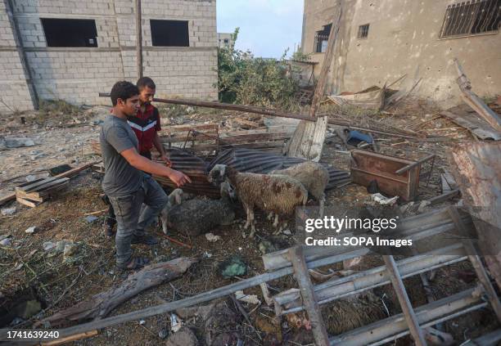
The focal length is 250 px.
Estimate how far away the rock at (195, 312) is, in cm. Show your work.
Edge pixels: (174, 312), (215, 304)
Real span ≈ 41.3 cm
Span in pixels = √((215 − 174)² + (312 − 304)²) = 42 px
Distance from the camera = focal length × real span ÷ span in pixels = 250 × 41.3 ÷ 42 = 245.8 cm
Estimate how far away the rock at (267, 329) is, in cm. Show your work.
Edge pixels: (256, 314), (278, 345)
Real span ≈ 36.4 cm
Span in pixels = √((278 − 256)² + (345 − 314)²) = 38 px
Distance from the camera = focal length × real span ÷ span in pixels = 250 × 36.4 ÷ 38 = 239.5 cm
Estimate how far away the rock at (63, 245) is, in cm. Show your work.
Edge pixels: (56, 250), (71, 240)
Real span ≈ 23.8 cm
Span in pixels = √((71 − 56)² + (250 − 240)²) = 18 px
Distance from the camera = focal length × real span ÷ span in pixels = 250 × 23.8 ÷ 18 = 330.6 cm
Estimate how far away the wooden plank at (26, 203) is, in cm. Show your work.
Edge pixels: (16, 199), (37, 206)
Real span ≈ 37.4 cm
Span in pixels = √((37 − 16)² + (206 − 199)²) = 22 px
Distance from the camera = focal length × real span ÷ span in pixels = 250 × 37.4 ÷ 22 = 425.0 cm
